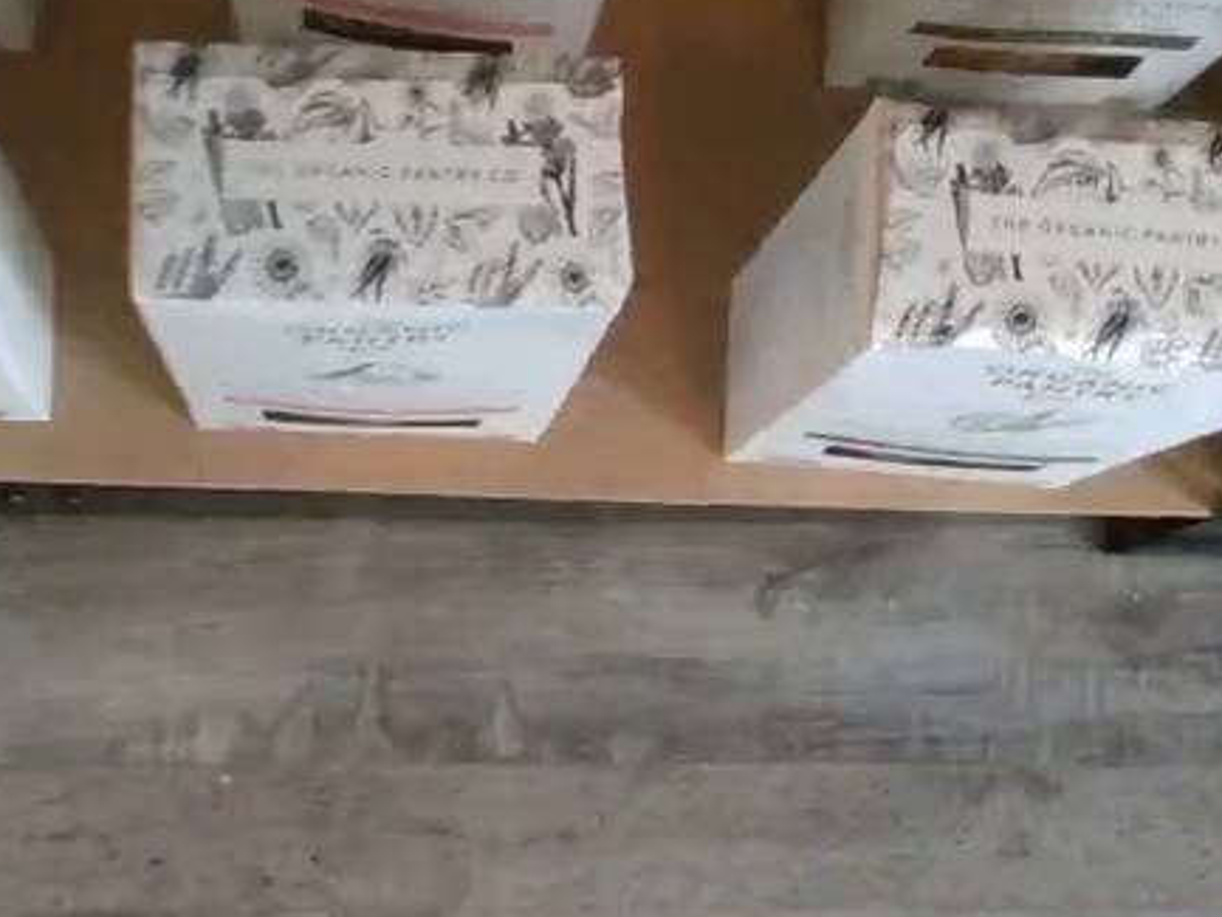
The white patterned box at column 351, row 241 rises 7.4 inches from the shelf.
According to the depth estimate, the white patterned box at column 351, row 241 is 16.2 inches from the camera.
